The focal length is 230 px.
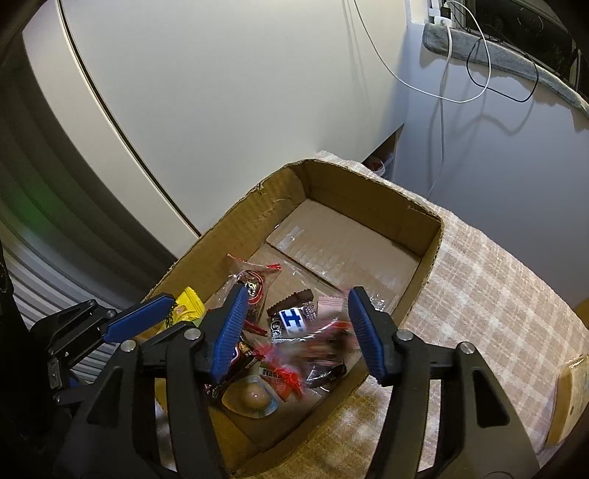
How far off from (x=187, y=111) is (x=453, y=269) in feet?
1.027

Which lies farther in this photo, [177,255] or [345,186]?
[177,255]

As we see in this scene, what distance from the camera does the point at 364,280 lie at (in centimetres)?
20.4

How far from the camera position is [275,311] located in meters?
0.177

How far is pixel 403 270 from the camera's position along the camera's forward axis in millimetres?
201

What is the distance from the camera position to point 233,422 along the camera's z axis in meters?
0.145

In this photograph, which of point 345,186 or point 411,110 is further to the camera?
point 411,110

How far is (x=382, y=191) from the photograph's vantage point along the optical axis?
0.637ft

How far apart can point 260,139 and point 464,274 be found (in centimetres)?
28.5

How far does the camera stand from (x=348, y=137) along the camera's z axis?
16.05 inches

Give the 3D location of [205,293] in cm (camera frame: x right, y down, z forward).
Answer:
(-9.4, 6.3, 21.8)

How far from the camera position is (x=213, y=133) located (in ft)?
0.716

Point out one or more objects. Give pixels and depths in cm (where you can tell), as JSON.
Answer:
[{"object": "blurred red-edged packet", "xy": [317, 346], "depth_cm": 16.0}, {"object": "cardboard box", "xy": [429, 254]}]

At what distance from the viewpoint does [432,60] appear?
1.174ft

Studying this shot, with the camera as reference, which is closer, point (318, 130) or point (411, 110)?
point (318, 130)

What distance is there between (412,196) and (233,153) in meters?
0.225

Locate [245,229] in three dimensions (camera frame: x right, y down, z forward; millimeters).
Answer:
(-51, -3, 229)

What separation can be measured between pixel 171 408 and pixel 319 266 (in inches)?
7.50
